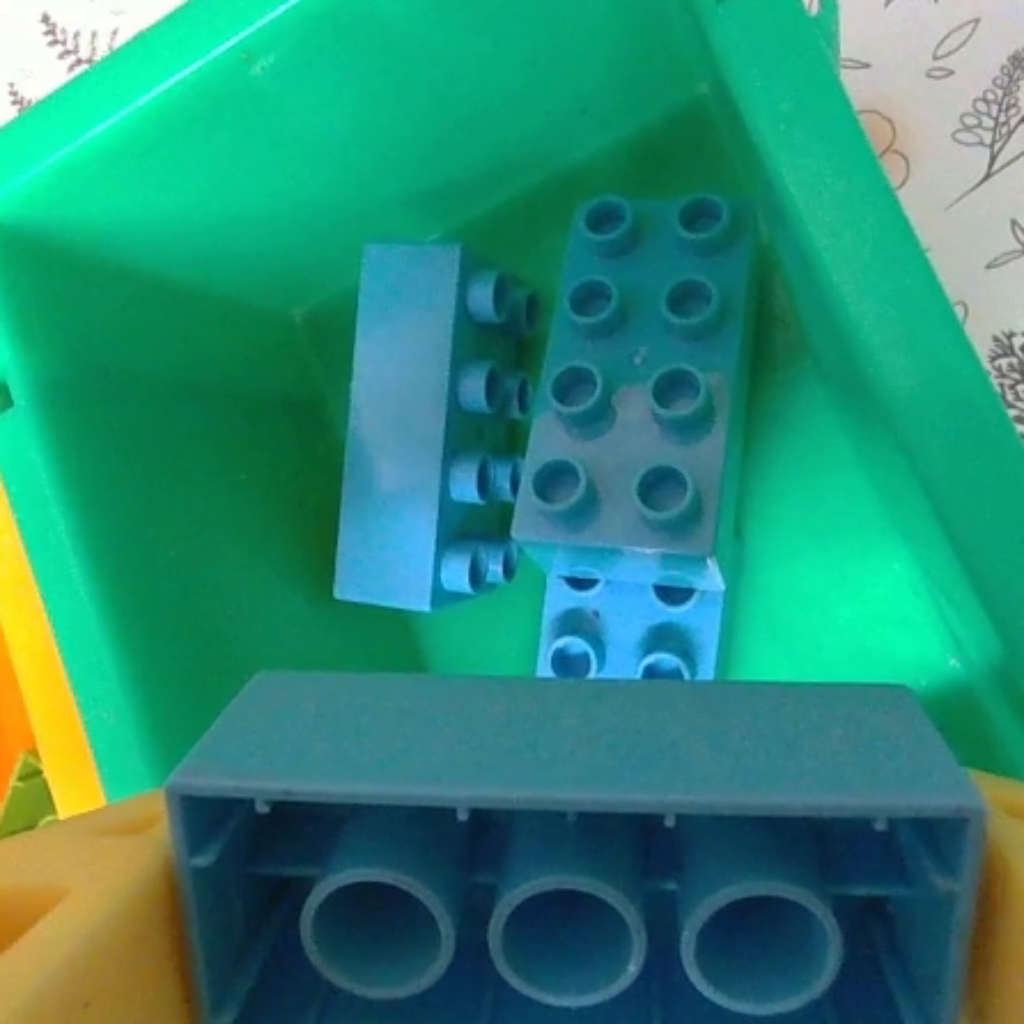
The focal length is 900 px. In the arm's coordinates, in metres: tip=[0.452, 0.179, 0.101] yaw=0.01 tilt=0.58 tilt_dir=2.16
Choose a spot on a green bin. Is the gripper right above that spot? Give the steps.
Green bin: at (389, 81)
Where the gripper would land: (578, 813)
Offset right in the picture ≈ -0.035 m
Offset up in the picture ≈ 0.094 m
Picture right, in the arm's axes = (cos(yaw), sin(yaw)) = (cos(0.01), sin(0.01)) = (1.000, 0.010)
Picture up, in the arm's axes = (-sin(yaw), cos(yaw)) = (-0.010, 1.000)
Move = offset right × picture right + offset up × picture up = -0.035 × (1.000, 0.010) + 0.094 × (-0.010, 1.000) = (-0.036, 0.094) m
Target = tip + move = (0.452, 0.179) + (-0.036, 0.094) = (0.416, 0.273) m
Distance to move = √((-0.036)² + 0.094²) = 0.101 m
Lined up (within 0.02 m)? 0.101 ≥ 0.02, so no
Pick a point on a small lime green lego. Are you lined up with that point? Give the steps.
Small lime green lego: at (26, 807)
Where the gripper would land: (578, 813)
Offset right in the picture ≈ -0.147 m
Offset up in the picture ≈ -0.032 m
Picture right, in the arm's axes = (cos(yaw), sin(yaw)) = (cos(0.01), sin(0.01)) = (1.000, 0.010)
Picture up, in the arm's axes = (-sin(yaw), cos(yaw)) = (-0.010, 1.000)
Move = offset right × picture right + offset up × picture up = -0.147 × (1.000, 0.010) + (-0.032) × (-0.010, 1.000) = (-0.147, -0.033) m
Target = tip + move = (0.452, 0.179) + (-0.147, -0.033) = (0.305, 0.146) m
Distance to move = √((-0.147)² + (-0.033)²) = 0.151 m
Lined up (within 0.02 m)? 0.151 ≥ 0.02, so no
